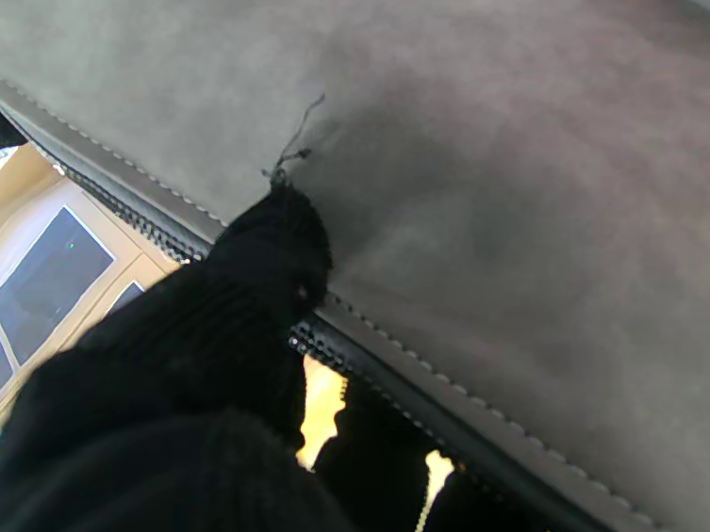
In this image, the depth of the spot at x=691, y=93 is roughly 15.4 centimeters.
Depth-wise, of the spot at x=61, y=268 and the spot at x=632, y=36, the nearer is the spot at x=632, y=36.
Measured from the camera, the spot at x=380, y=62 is 14.3 centimeters away.
